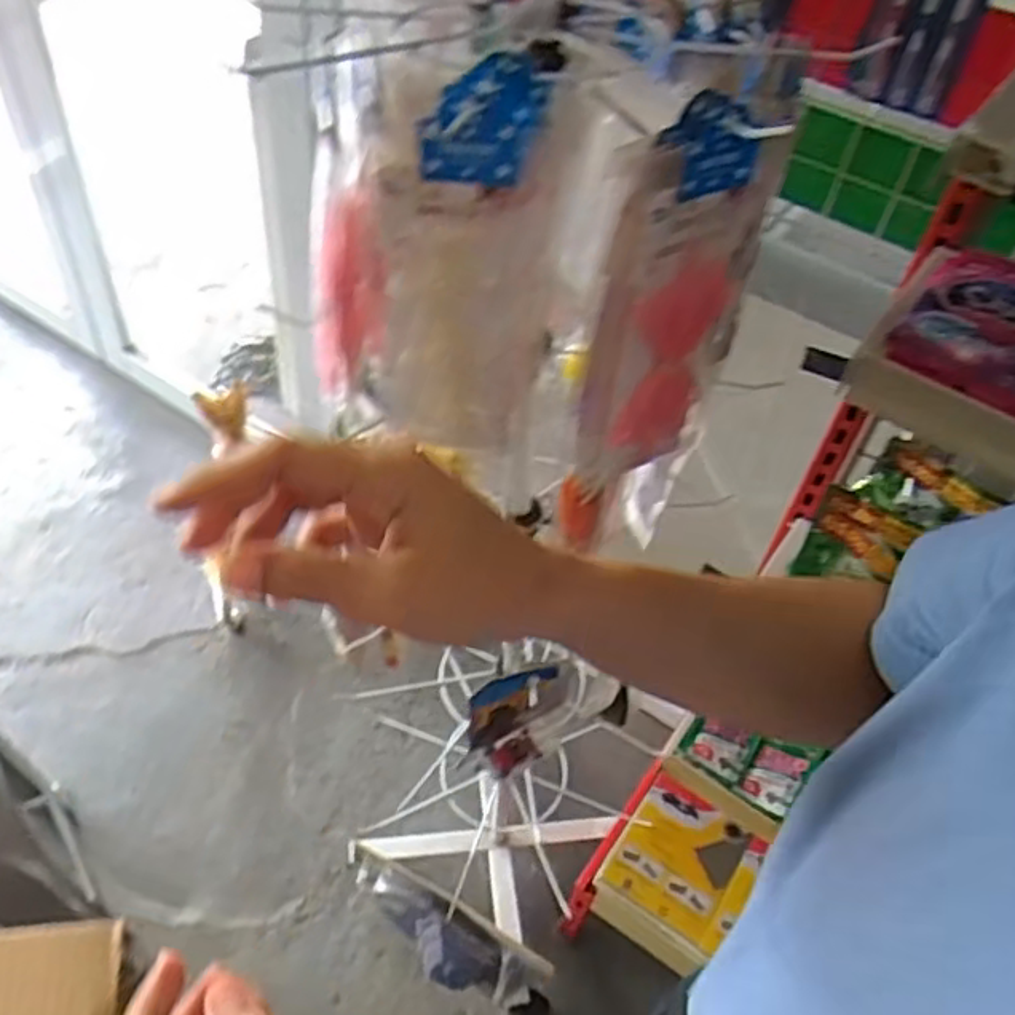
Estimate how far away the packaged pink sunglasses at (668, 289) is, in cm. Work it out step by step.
Endpoints: (719, 91), (600, 490)
True span ≈ 23.6 cm
Span in the image = √((719 - 600)² + (490 - 91)²) = 416 px
Focal length ≈ 900 px
Depth = focal length × true span / span in the image = 900 × 23.6 / 416 = 51.1 cm
